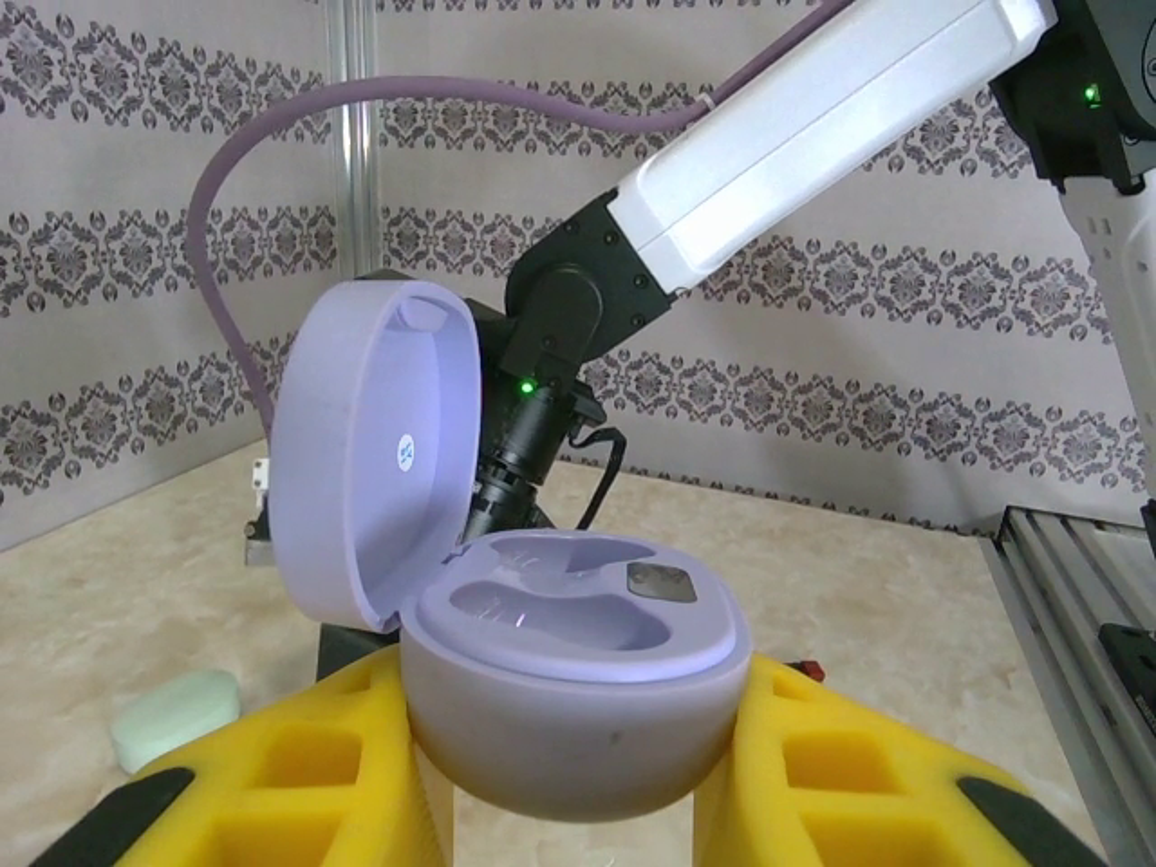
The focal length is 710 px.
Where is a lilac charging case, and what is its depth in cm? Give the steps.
Location: (575, 663)
Endpoints: (288, 360), (689, 792)
Span in pixels = √((689 − 288)² + (792 − 360)²) = 589 px
Physical span ≈ 5.8 cm
Distance from the camera = focal length × physical span ÷ span in pixels = 710 × 5.8 ÷ 589 = 7.0 cm
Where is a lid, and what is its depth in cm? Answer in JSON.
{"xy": [380, 401], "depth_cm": 9.1}
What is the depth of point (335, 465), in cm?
6.5
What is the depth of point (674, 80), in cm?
67.7
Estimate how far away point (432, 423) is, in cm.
10.8
